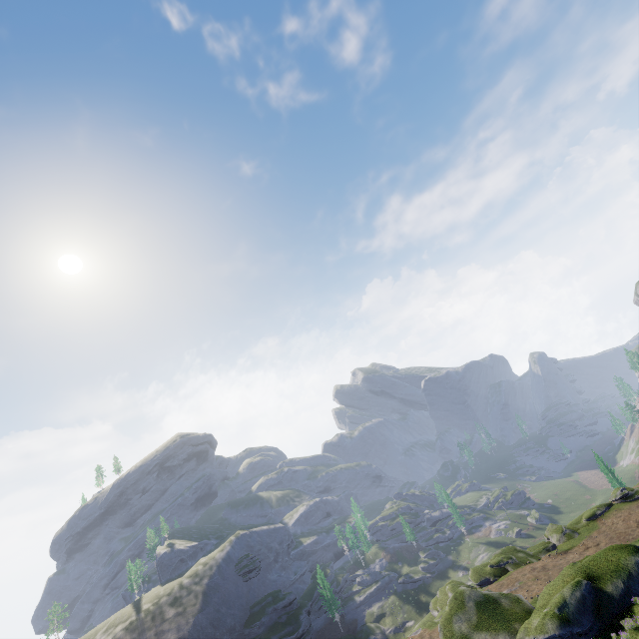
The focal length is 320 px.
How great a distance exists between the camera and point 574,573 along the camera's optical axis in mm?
27781

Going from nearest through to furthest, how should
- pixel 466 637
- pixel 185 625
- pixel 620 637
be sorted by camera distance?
pixel 620 637 < pixel 466 637 < pixel 185 625

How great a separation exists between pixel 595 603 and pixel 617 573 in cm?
303

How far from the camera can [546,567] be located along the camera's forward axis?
148 ft

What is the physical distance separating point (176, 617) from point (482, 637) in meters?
82.0

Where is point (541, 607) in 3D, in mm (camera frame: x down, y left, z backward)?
(24934, -19230, -27656)

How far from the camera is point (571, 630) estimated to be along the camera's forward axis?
25094mm

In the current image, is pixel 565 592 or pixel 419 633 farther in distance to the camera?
pixel 419 633

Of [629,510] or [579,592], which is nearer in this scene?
[579,592]

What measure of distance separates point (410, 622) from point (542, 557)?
49.5 meters

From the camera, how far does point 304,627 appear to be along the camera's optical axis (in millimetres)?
77938

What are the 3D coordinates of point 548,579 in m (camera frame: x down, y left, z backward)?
(34.22, -30.14, -42.03)

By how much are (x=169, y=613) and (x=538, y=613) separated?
292 ft

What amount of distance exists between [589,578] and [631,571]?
3064 millimetres

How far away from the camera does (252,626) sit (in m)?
78.9

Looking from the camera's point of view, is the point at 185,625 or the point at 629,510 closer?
the point at 629,510

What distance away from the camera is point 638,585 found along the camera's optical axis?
25188mm

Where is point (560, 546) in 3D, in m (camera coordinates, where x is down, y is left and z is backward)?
(36.26, -38.49, -51.00)

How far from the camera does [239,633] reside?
78.2m

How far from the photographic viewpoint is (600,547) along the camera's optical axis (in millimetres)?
46562

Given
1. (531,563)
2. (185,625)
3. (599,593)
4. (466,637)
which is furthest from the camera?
(185,625)

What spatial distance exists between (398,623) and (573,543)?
178 ft

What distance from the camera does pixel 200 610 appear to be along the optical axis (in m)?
79.1
